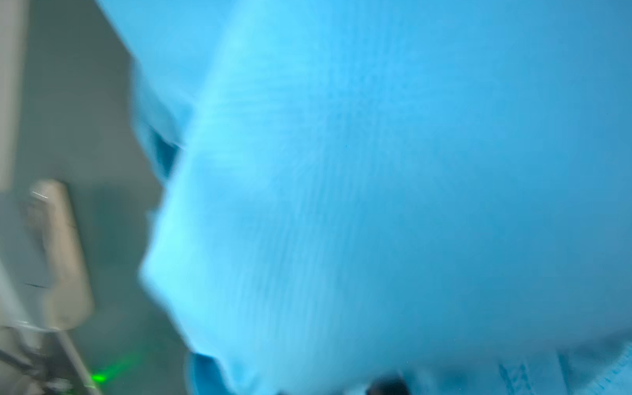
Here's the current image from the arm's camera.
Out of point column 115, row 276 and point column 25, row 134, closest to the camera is point column 115, row 276.
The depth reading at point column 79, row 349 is 35.7 cm.
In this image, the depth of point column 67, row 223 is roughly 31.9 cm.
